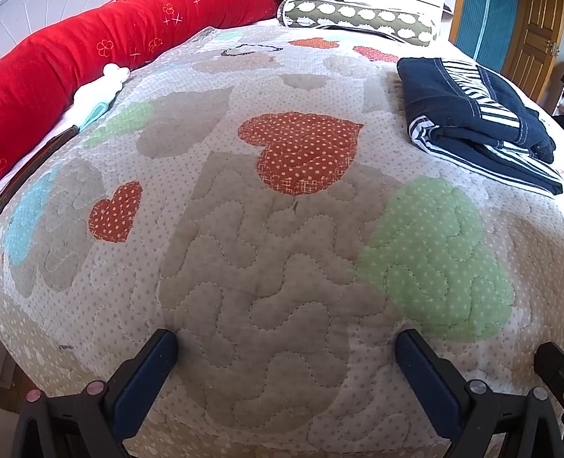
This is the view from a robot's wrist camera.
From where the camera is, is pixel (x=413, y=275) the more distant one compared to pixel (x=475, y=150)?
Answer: Nope
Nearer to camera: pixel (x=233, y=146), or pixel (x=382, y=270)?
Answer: pixel (x=382, y=270)
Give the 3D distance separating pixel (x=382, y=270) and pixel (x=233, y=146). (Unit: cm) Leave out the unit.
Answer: 12.0
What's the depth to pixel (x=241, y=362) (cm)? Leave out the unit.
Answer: 9.4
